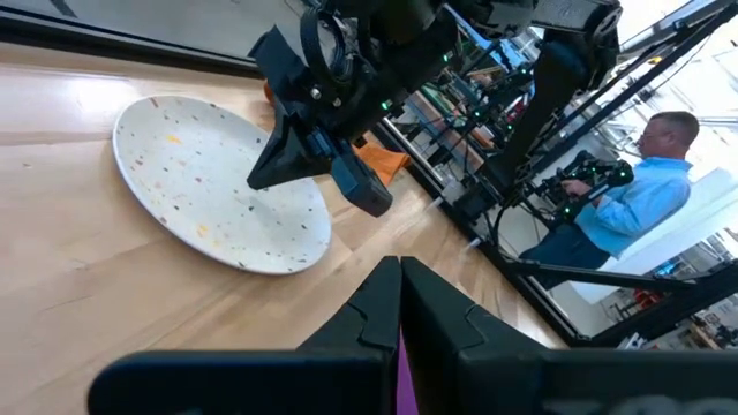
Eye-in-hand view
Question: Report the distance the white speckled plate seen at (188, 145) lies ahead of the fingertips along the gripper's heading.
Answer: 22 cm

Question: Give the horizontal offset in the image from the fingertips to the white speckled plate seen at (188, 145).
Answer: 17 cm to the left

